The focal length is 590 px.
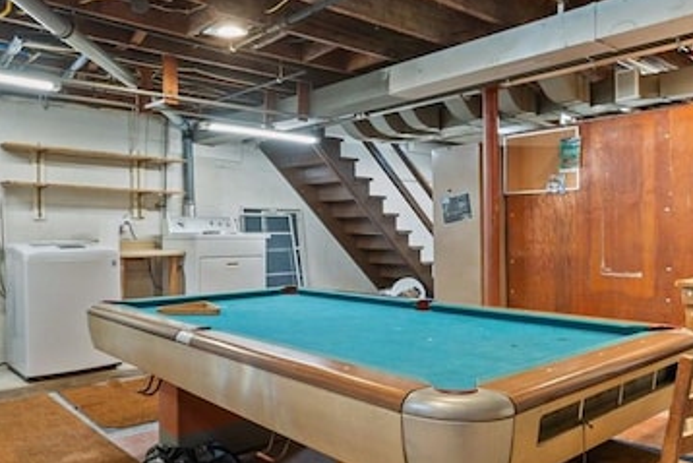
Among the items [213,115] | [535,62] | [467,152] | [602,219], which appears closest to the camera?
[535,62]

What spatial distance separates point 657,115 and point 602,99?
2.05 feet

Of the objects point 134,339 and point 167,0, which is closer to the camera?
point 134,339

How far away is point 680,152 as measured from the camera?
12.8 feet

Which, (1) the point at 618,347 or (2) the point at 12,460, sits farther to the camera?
(2) the point at 12,460

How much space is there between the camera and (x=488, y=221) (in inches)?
174

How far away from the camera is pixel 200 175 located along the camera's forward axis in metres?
6.83

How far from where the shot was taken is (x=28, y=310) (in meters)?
4.77

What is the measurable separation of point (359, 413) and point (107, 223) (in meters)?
5.32

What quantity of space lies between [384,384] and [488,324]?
4.20 ft

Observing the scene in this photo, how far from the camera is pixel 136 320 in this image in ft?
8.29

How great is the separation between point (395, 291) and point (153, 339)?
471cm

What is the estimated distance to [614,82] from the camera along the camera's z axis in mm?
4443

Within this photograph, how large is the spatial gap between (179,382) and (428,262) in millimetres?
5614

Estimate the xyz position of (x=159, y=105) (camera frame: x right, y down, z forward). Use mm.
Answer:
(-1523, -1019, 4771)

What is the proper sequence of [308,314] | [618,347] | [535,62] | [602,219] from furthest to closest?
[602,219]
[535,62]
[308,314]
[618,347]

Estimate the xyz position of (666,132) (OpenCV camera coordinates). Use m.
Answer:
(2.14, -0.66, 3.97)

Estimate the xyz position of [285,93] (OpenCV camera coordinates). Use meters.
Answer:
(-0.58, -1.29, 5.53)

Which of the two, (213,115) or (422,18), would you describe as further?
(213,115)

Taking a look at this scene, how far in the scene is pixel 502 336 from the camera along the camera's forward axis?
226 cm

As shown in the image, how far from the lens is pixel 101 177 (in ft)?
19.8

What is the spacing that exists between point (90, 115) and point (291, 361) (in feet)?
16.9

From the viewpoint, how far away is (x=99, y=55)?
3485 millimetres
